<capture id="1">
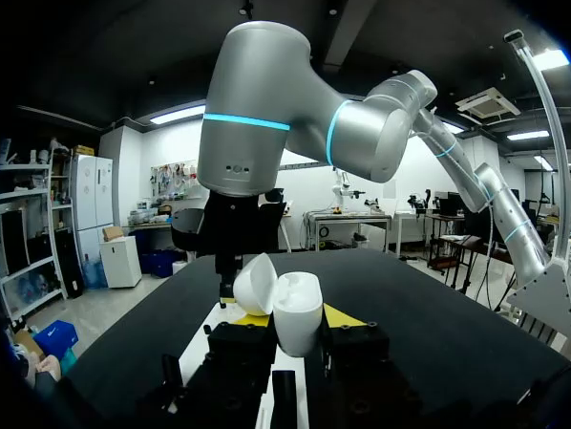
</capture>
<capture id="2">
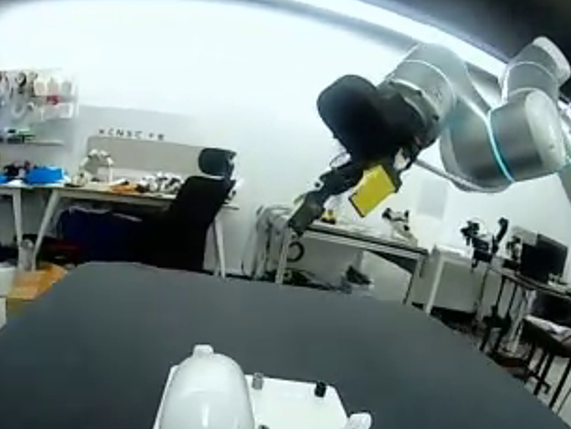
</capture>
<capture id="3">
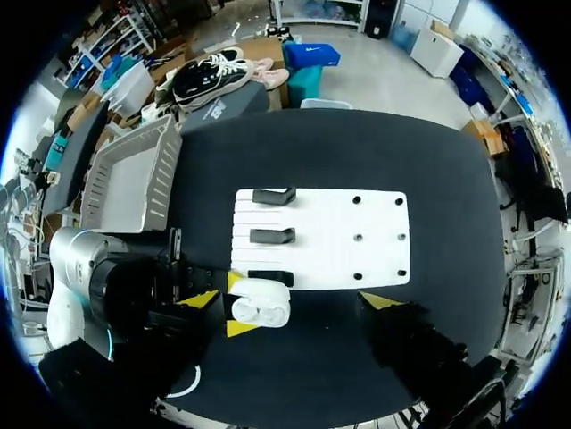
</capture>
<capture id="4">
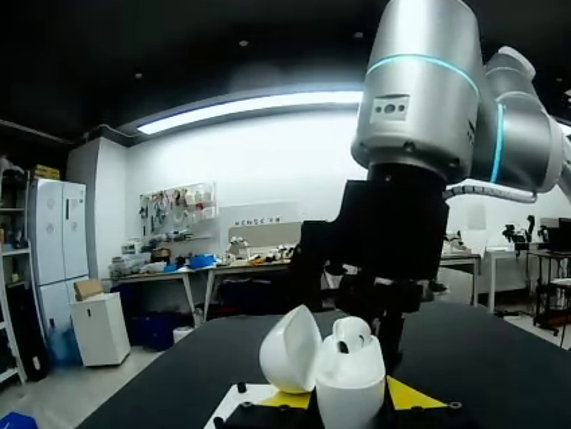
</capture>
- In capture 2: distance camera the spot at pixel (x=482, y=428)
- 0.34 m
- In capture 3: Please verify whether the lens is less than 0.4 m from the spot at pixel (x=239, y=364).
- yes
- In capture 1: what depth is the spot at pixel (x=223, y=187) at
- 0.20 m
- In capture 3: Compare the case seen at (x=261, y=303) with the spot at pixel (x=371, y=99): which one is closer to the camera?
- the case seen at (x=261, y=303)
